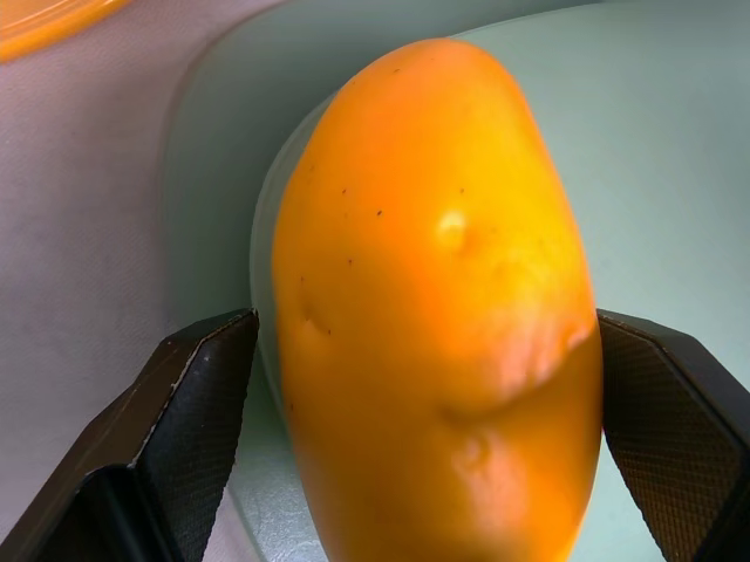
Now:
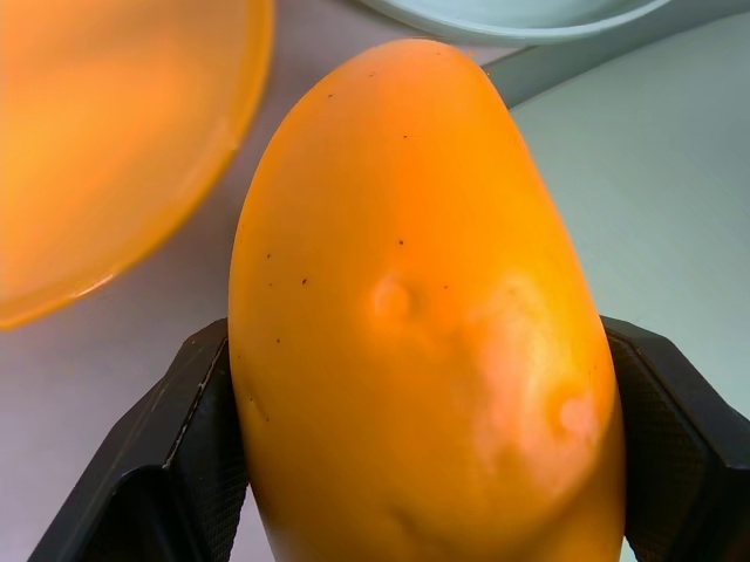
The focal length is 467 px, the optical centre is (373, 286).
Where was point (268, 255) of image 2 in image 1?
moved
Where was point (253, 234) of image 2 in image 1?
moved
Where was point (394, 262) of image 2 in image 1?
moved
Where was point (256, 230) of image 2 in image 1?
moved
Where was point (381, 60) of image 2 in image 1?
moved
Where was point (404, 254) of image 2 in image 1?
moved
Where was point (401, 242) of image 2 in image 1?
moved
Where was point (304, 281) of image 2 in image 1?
moved
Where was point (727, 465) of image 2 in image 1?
on the gripper
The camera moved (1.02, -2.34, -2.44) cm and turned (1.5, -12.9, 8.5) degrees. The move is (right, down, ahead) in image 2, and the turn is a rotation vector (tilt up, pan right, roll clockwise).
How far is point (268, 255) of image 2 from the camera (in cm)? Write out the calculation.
Match in image 1: it moved, so can't triangulate
Estimated depth ≈ 6.6 cm
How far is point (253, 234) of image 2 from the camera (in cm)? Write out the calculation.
Match in image 1: it moved, so can't triangulate
Estimated depth ≈ 6.9 cm
